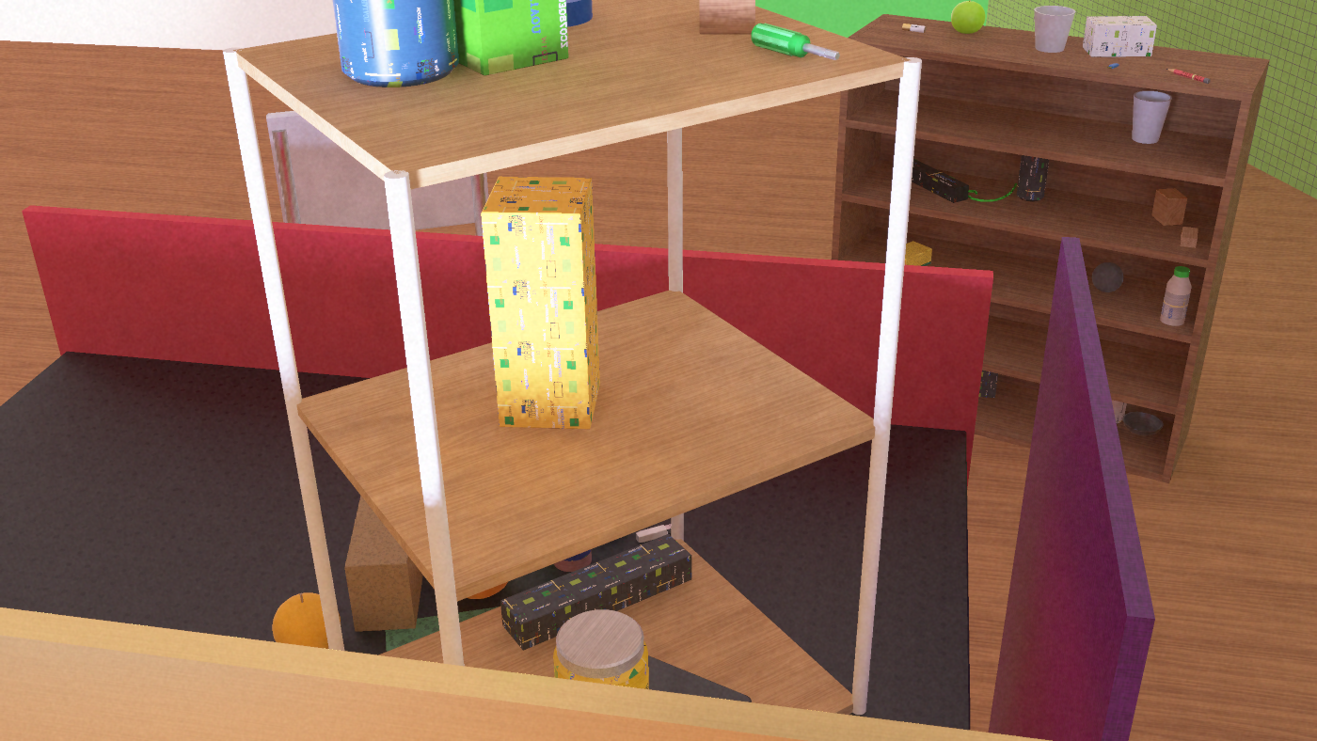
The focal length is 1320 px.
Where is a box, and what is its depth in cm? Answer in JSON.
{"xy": [543, 300], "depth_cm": 106.2}
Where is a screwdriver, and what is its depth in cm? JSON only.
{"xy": [787, 41], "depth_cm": 96.9}
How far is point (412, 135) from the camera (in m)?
0.838
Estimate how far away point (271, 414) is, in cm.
177.5
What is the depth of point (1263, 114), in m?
4.517
